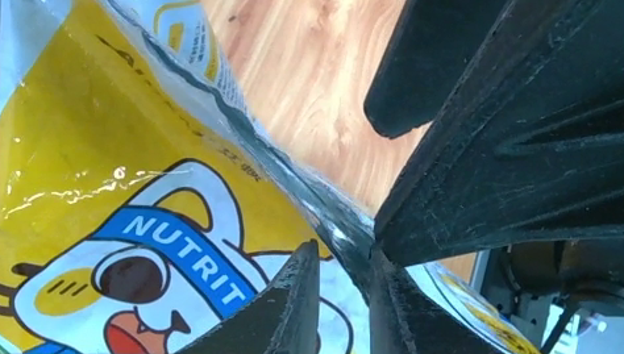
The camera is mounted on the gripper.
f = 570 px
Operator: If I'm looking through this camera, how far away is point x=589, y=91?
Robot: 9.2 cm
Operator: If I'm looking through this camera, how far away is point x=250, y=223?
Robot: 19.2 cm
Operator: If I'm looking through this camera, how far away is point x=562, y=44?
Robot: 8.2 cm
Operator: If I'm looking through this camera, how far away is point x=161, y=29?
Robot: 19.3 cm
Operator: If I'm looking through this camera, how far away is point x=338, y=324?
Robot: 18.9 cm
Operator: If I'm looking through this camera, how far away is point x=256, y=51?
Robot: 43.2 cm
